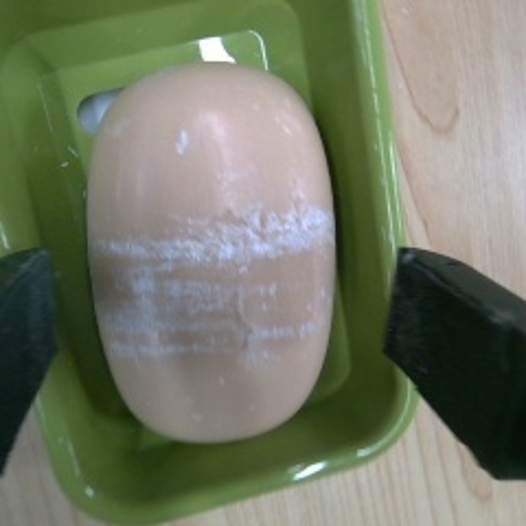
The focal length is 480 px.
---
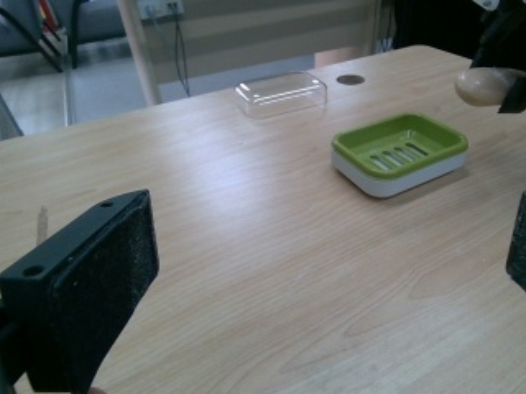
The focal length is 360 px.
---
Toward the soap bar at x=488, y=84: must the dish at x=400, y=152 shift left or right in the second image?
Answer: right
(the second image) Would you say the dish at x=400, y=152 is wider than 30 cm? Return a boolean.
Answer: false
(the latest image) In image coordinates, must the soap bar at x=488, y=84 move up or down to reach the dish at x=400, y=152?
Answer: down
